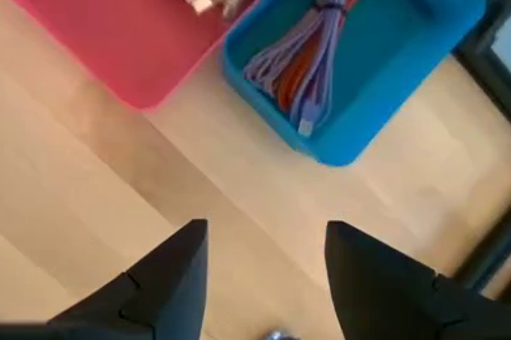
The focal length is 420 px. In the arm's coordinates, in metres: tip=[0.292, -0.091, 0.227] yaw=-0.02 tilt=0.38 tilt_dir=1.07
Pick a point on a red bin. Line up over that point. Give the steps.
Red bin: pixel (97, 4)
Spot straight below the gripper: (189, 180)
Offset right in the image ≈ -0.073 m
Offset up in the image ≈ 0.137 m
Image right, in the arm's axes = (cos(yaw), sin(yaw)) = (cos(-0.02), sin(-0.02)) = (1.000, -0.020)
Image up, in the arm's axes = (-sin(yaw), cos(yaw)) = (0.020, 1.000)
Move = offset right * image right + offset up * image up = -0.073 * (1.000, -0.020) + 0.137 * (0.020, 1.000) = (-0.070, 0.138) m
Target = tip + move = (0.292, -0.091) + (-0.070, 0.138) = (0.222, 0.047) m
Distance to move = sqrt((-0.070)^2 + 0.138^2) = 0.155 m
Lined up before the move (within 0.02 m)? 0.155 >= 0.02, so no
